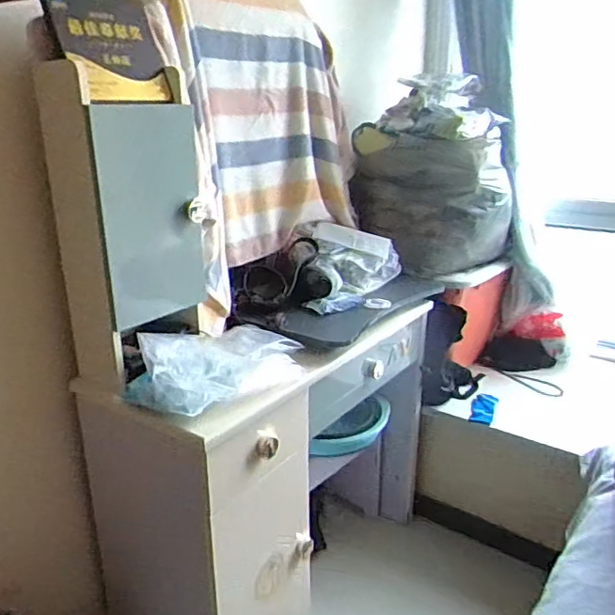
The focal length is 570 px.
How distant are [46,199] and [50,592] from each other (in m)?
0.84

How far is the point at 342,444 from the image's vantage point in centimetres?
152.8

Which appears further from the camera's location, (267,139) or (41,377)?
(267,139)

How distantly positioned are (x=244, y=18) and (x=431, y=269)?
36.57 inches

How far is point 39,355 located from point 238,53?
2.734 feet

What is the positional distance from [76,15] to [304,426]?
2.985 feet

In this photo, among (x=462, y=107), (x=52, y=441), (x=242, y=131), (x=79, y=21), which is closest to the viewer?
(x=79, y=21)

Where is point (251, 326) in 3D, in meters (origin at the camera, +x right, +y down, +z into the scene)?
(-0.133, 0.046, 1.361)

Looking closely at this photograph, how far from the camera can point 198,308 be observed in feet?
4.23

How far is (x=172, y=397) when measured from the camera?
1.03m

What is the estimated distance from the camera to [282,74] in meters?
1.52

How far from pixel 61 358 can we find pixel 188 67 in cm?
68.4

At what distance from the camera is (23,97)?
1.05m

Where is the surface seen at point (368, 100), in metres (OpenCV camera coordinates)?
(0.234, -0.801, 2.205)

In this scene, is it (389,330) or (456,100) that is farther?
(456,100)

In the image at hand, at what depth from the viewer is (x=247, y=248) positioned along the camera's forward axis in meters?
1.52

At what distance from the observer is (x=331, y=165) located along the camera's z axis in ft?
5.60

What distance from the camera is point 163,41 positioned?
3.739 ft

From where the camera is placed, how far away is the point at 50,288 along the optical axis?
3.917 feet

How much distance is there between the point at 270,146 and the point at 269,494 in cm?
87.7

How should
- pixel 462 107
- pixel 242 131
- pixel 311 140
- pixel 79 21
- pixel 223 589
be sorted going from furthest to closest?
pixel 462 107, pixel 311 140, pixel 242 131, pixel 223 589, pixel 79 21

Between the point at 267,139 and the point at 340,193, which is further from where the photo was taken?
the point at 340,193

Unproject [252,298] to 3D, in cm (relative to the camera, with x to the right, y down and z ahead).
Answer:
(-14.4, -2.3, 149.3)
